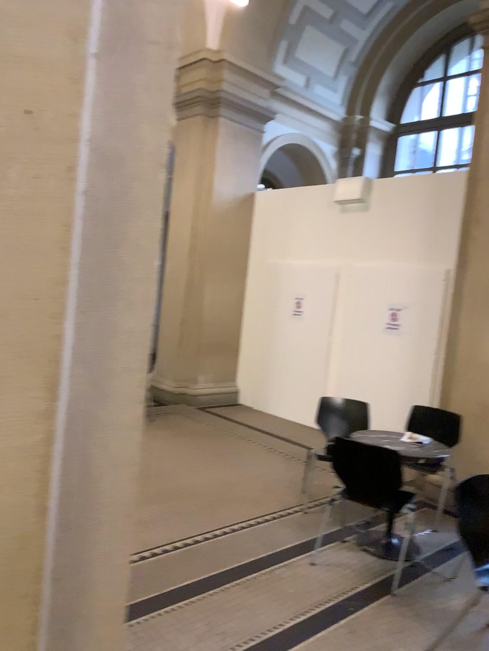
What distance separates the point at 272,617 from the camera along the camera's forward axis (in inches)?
106

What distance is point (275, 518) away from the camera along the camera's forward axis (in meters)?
3.92

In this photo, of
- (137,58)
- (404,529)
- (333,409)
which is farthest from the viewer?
(333,409)

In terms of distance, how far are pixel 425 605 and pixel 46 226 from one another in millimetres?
2904

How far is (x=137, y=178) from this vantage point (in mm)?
1247

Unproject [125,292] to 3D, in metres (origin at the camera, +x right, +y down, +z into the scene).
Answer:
(-0.28, -0.07, 1.27)

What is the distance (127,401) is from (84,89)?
2.33 ft

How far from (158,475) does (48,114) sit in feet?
12.7

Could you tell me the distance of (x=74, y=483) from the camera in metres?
1.27

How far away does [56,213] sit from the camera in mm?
1046

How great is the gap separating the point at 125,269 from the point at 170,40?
0.53 m

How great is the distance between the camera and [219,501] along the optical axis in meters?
4.11

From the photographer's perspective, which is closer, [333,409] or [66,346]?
[66,346]

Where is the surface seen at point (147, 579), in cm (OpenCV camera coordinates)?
(-53, 138, 293)

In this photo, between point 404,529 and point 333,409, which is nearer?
point 404,529

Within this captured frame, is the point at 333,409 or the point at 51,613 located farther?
the point at 333,409

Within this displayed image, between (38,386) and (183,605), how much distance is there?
214 centimetres

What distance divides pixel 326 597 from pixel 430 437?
1553mm

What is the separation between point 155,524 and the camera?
3.62 metres

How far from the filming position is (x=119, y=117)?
4.02 ft

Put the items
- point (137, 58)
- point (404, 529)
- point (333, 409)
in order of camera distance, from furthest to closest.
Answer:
point (333, 409)
point (404, 529)
point (137, 58)

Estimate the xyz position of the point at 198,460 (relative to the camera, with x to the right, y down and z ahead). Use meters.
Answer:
(-0.43, 1.25, 4.97)

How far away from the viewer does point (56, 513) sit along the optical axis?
1259mm
